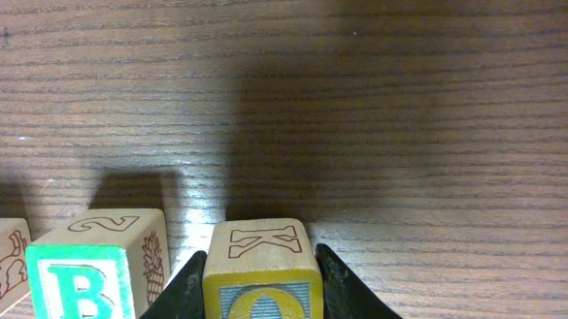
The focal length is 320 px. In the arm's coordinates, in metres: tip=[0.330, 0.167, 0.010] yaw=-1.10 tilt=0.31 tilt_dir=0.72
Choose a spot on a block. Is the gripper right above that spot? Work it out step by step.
Block: pixel (262, 278)
Spot straight below the gripper: (253, 277)
Offset right in the image ~ 0.004 m
Offset up in the image ~ 0.007 m
Image right, in the arm's axes = (cos(yaw), sin(yaw)) = (cos(-1.10), sin(-1.10)) = (0.454, -0.891)
Image up, in the arm's axes = (-sin(yaw), cos(yaw)) = (0.891, 0.454)
Move = offset right * image right + offset up * image up = 0.004 * (0.454, -0.891) + 0.007 * (0.891, 0.454) = (0.008, 0.000) m
New position = tip + move = (0.330, 0.167) + (0.008, 0.000) = (0.338, 0.167) m
Length of the move = sqrt(0.008**2 + 0.000**2) = 0.008 m
Lined up (within 0.02 m)? 0.008 < 0.02, so yes
